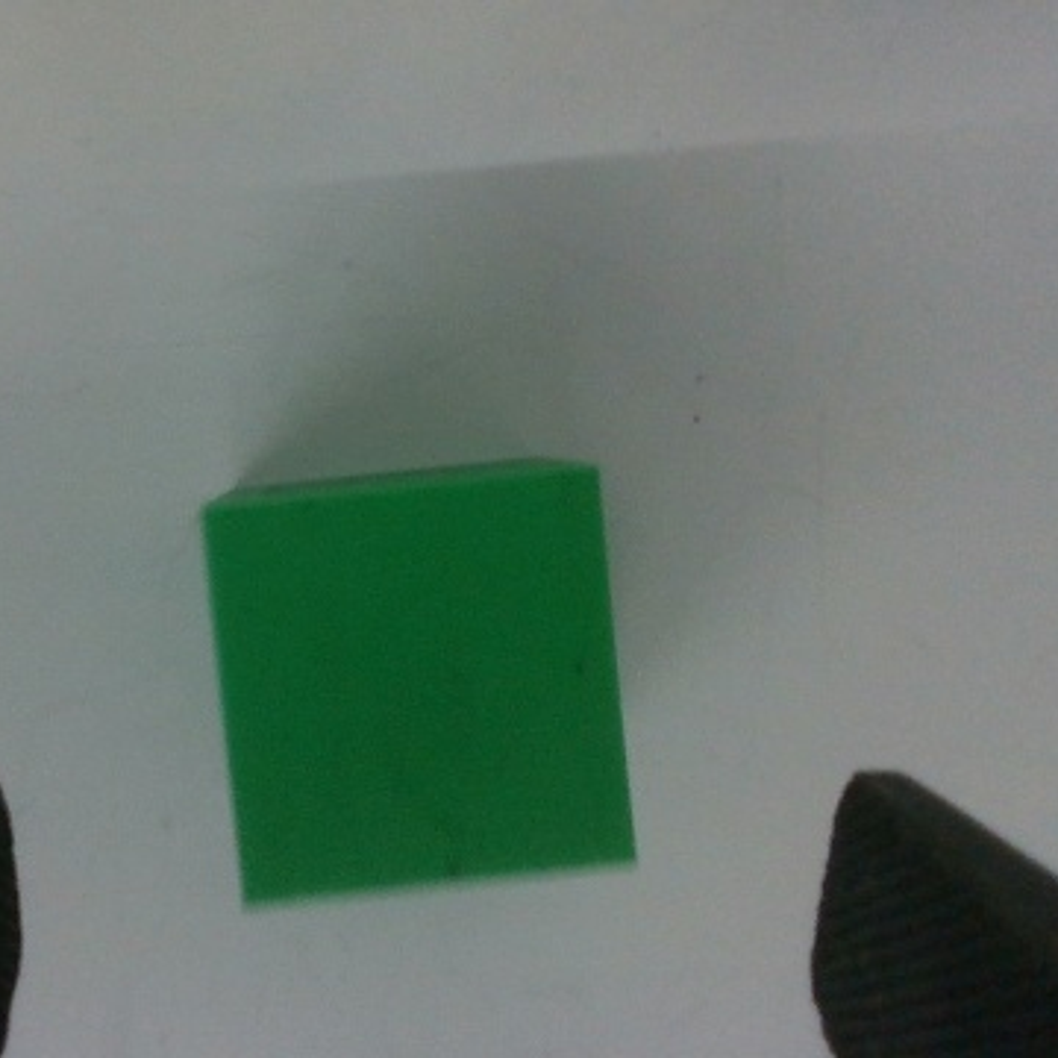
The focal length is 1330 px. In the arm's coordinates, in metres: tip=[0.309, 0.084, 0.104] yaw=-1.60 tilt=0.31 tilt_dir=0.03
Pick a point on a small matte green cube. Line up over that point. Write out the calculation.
Small matte green cube: at (409, 586)
Spot straight below the gripper: (403, 765)
Error right in the image: about 0.000 m
Error up in the image: about 0.022 m
Image right, in the arm's axes = (cos(yaw), sin(yaw)) = (cos(-1.60), sin(-1.60)) = (-0.029, -1.000)
Image up, in the arm's axes = (-sin(yaw), cos(yaw)) = (1.000, -0.029)
Move = error right * image right + error up * image up = 0.000 * (-0.029, -1.000) + 0.022 * (1.000, -0.029) = (0.022, -0.001) m
Goal = tip + move = (0.309, 0.084) + (0.022, -0.001) = (0.331, 0.083) m
Length of the move = sqrt(0.022^2 + (-0.001)^2) = 0.022 m
Lined up before the move (within 0.02 m)? 0.022 >= 0.02, so no
